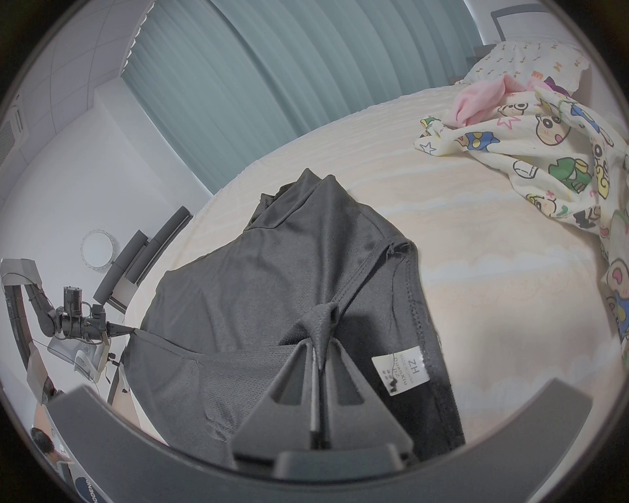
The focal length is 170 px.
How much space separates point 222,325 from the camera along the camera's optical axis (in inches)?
6.49

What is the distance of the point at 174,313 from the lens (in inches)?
9.57

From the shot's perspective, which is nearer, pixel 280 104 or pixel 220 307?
pixel 220 307

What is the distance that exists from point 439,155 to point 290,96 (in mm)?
1458

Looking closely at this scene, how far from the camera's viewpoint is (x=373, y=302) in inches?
4.24

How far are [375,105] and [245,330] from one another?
1133 millimetres

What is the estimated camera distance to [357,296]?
116 mm

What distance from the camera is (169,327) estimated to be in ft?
0.721

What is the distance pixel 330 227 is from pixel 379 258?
0.057m

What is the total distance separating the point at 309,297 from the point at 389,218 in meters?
0.105

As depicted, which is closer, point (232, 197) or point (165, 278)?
point (165, 278)

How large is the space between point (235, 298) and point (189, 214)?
8.284 ft

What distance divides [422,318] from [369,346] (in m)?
0.036

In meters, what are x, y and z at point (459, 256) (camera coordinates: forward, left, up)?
(0.097, -0.103, -0.003)

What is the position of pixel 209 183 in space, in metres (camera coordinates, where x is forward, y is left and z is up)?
(2.122, 1.512, 0.983)

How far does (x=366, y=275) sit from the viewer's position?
0.118m

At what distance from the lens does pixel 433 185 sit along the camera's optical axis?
15.2cm

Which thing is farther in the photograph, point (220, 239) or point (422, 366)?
point (220, 239)

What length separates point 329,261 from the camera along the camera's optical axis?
0.140m

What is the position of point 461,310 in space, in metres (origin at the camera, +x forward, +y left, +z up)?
(0.078, -0.087, -0.035)

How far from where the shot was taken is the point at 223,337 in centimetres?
15.3

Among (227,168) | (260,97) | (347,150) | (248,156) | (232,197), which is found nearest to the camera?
(347,150)

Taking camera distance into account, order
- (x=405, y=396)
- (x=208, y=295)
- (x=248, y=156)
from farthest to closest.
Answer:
1. (x=248, y=156)
2. (x=208, y=295)
3. (x=405, y=396)
